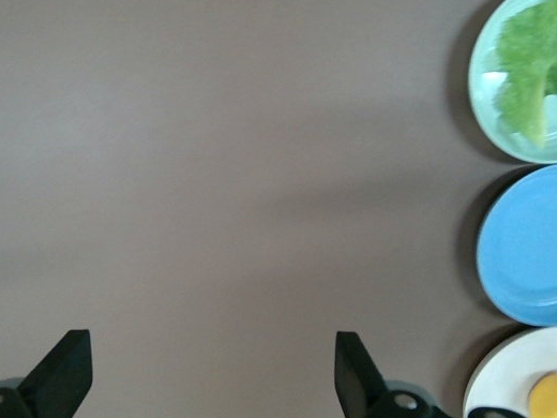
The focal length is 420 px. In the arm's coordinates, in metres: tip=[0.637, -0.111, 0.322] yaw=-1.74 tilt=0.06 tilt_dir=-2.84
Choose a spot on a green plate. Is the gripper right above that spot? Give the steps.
Green plate: at (482, 98)
Spot straight below the gripper: (222, 211)
Error right in the image: about 0.295 m
Error up in the image: about 0.124 m
Image right, in the arm's axes = (cos(yaw), sin(yaw)) = (cos(-1.74), sin(-1.74)) = (-0.168, -0.986)
Image up, in the arm's axes = (-sin(yaw), cos(yaw)) = (0.986, -0.168)
Move = error right * image right + error up * image up = 0.295 * (-0.168, -0.986) + 0.124 * (0.986, -0.168) = (0.073, -0.312) m
Target = tip + move = (0.637, -0.111) + (0.073, -0.312) = (0.710, -0.423) m
Distance to move = sqrt(0.073^2 + (-0.312)^2) = 0.320 m
Lined up (within 0.02 m)? 0.320 >= 0.02, so no
